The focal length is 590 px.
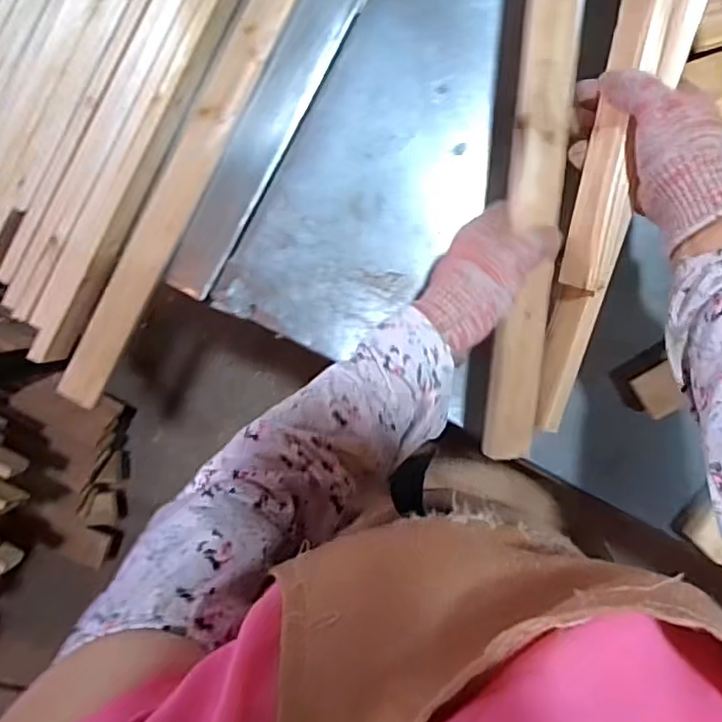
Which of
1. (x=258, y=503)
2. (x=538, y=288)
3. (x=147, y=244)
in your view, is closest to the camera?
(x=258, y=503)

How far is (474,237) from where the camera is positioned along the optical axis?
1.407ft

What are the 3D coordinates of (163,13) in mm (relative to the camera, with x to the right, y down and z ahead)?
(-188, -335, 531)

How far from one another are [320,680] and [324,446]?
18.3 centimetres

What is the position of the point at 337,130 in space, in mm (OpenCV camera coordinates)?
(-23, -234, 564)

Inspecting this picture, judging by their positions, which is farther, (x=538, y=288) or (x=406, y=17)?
(x=406, y=17)

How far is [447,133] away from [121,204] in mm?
330

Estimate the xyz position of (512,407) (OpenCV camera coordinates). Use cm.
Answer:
(12.7, 3.4, 49.1)

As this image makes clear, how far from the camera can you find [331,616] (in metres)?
0.262

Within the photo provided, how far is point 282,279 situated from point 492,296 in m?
0.255

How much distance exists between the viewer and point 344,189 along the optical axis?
1.878 ft

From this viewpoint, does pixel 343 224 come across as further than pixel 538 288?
Yes

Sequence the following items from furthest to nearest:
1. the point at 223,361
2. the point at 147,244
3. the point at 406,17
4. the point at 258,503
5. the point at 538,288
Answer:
1. the point at 223,361
2. the point at 147,244
3. the point at 406,17
4. the point at 538,288
5. the point at 258,503

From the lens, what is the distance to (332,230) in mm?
582

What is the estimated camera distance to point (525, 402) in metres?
0.493

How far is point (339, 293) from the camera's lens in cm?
60.5

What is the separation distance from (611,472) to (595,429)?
44 millimetres

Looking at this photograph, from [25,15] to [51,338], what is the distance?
12.50 inches

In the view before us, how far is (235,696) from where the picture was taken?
220 millimetres

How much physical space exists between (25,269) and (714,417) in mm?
600

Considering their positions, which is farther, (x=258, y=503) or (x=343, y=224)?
(x=343, y=224)

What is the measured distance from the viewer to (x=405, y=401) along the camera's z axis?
0.429 m

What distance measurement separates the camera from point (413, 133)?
1.839ft
